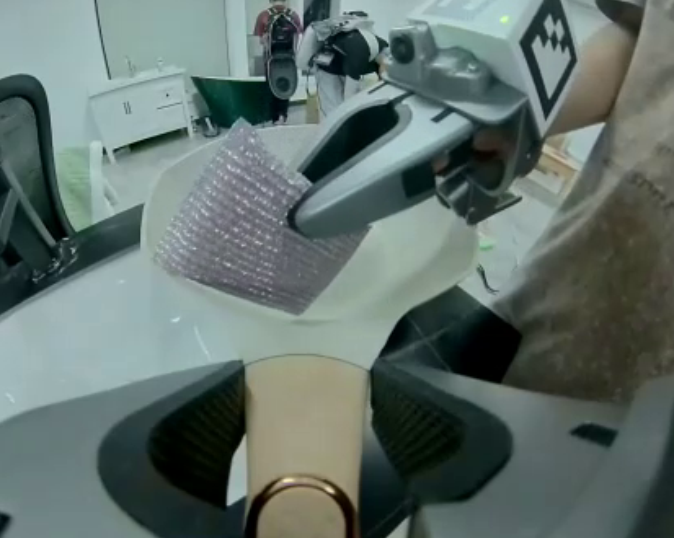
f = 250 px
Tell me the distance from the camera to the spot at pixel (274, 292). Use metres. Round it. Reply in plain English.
0.16 meters, roughly.
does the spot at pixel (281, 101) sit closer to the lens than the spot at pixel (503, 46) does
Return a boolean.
False
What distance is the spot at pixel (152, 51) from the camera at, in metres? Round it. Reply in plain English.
I'd estimate 1.67 meters.
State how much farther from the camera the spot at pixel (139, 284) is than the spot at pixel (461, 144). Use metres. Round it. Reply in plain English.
The spot at pixel (139, 284) is 0.13 meters farther back.
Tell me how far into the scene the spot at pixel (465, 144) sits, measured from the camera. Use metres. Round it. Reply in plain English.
Somewhere near 0.11 meters.
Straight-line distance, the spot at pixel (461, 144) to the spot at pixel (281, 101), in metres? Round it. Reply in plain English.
The distance is about 2.91 meters.
